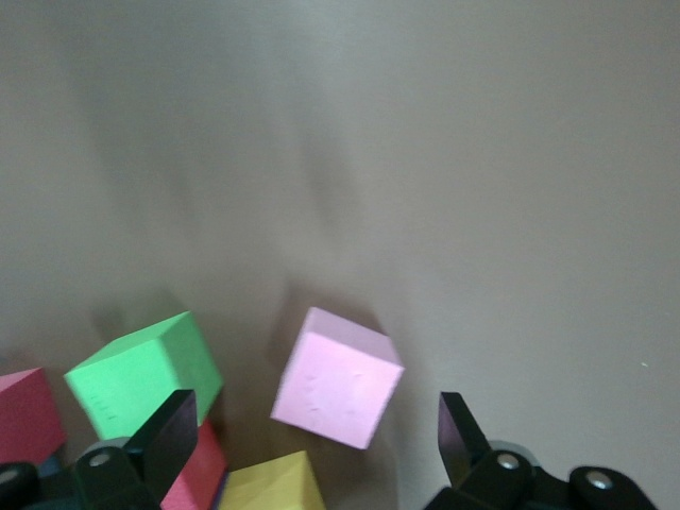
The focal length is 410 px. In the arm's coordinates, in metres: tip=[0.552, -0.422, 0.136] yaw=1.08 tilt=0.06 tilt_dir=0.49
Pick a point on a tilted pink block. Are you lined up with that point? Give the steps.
Tilted pink block: pixel (338, 376)
Where the gripper would land: (318, 347)
Gap right in the picture: about 0.011 m
Gap up in the picture: about -0.019 m
Picture right, in the arm's axes = (cos(yaw), sin(yaw)) = (cos(1.08), sin(1.08)) = (0.471, 0.882)
Picture up, in the arm's axes = (-sin(yaw), cos(yaw)) = (-0.882, 0.471)
Move = gap right * picture right + gap up * picture up = 0.011 * (0.471, 0.882) + (-0.019) * (-0.882, 0.471) = (0.022, 0.001) m
Target = tip + move = (0.552, -0.422) + (0.022, 0.001) = (0.574, -0.421) m
Length of the move = sqrt(0.022^2 + 0.001^2) = 0.022 m
Lined up (within 0.02 m)? 0.022 >= 0.02, so no
